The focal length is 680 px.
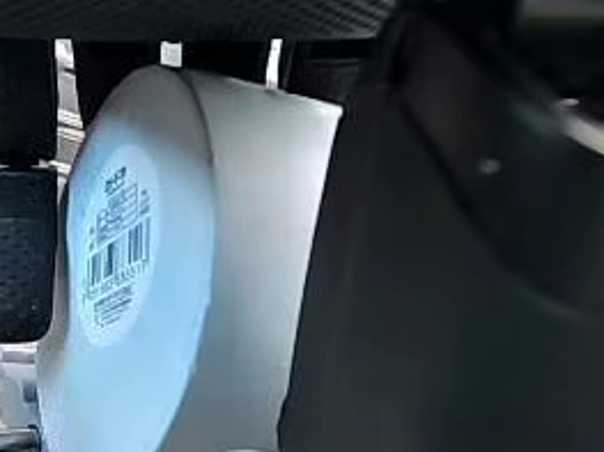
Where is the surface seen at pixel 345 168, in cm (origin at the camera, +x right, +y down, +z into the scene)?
(0.3, -0.5, 5.7)

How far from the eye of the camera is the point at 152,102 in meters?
0.10

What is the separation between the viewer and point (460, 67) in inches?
1.85

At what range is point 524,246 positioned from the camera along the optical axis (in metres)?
0.04

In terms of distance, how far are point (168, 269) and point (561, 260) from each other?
4.9 centimetres

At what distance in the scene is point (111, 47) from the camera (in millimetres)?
112

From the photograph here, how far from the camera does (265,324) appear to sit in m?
0.08

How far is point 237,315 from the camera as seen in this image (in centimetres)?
7.7

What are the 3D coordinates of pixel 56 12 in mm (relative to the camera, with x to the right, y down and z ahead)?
(-28, -25, 75)

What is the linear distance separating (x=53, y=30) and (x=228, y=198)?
0.106 ft

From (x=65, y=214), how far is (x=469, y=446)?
0.296 ft

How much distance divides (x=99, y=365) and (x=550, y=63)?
7.3 cm

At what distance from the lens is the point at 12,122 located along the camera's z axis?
0.12 m

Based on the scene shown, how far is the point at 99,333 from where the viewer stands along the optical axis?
99 millimetres

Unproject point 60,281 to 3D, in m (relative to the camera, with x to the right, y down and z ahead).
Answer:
(-0.042, 0.010, 0.116)

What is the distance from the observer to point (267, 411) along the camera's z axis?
0.262 feet
